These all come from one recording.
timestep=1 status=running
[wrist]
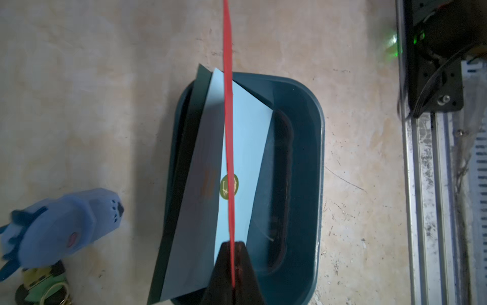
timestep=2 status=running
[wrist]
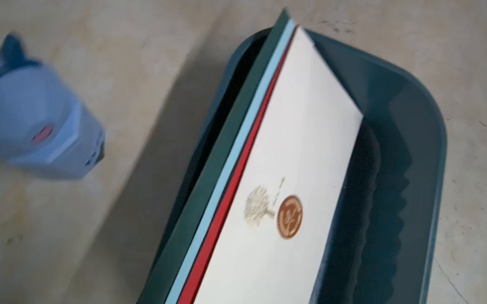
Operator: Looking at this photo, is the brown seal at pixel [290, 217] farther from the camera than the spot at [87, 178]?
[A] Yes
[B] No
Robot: B
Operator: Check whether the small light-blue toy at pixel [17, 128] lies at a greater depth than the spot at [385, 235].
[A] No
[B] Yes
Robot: A
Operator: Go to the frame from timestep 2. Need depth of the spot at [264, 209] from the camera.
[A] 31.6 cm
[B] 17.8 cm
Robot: B
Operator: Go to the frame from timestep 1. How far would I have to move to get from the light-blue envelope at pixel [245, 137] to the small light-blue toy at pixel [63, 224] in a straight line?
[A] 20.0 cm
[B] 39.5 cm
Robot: A
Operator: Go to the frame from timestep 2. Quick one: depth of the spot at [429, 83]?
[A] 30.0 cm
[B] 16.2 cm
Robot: A
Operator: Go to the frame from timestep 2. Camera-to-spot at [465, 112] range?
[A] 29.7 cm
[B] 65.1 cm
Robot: A
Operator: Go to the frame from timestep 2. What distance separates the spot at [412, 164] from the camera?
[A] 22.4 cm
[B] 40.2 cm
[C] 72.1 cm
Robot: A
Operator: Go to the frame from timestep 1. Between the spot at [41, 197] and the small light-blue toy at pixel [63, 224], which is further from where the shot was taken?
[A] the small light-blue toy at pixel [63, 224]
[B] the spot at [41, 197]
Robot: B
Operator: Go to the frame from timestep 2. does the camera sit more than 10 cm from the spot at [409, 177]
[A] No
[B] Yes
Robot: B
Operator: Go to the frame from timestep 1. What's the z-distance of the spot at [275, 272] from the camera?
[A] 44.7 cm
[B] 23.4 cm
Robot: B
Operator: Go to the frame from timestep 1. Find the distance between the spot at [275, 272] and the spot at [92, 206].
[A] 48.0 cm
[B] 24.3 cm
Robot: B
